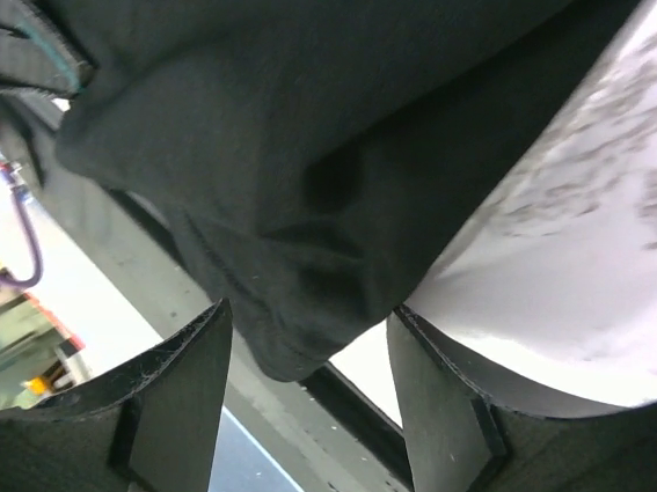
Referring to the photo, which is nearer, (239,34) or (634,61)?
(634,61)

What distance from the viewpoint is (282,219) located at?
0.130 metres

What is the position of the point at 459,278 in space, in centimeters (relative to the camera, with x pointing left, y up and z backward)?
(-3.6, -0.9, -12.6)

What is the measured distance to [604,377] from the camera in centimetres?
11.2

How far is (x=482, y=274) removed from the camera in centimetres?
12.0

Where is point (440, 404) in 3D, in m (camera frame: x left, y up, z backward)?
(-0.023, -0.032, -0.091)

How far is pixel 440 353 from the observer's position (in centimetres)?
9.9

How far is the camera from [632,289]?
9.7cm

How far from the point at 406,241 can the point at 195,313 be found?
0.190 meters

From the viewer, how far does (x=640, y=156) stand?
0.083 meters

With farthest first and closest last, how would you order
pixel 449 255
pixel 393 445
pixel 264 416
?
pixel 264 416 > pixel 393 445 > pixel 449 255

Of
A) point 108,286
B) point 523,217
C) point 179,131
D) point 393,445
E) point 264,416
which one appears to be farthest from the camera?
point 108,286

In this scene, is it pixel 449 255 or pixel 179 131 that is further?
pixel 179 131

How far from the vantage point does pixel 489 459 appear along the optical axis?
66 millimetres

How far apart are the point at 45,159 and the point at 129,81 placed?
7.85 inches

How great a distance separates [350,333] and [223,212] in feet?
0.191

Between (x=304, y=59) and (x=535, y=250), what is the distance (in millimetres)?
71

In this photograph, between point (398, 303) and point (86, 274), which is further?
point (86, 274)

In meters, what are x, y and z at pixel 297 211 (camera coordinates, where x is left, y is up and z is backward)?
(0.009, 0.010, -0.126)

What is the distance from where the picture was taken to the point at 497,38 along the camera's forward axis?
0.274 ft

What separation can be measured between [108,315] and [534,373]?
40.8 centimetres

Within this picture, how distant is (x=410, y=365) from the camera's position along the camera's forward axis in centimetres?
11.8

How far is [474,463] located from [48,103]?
30.5 centimetres
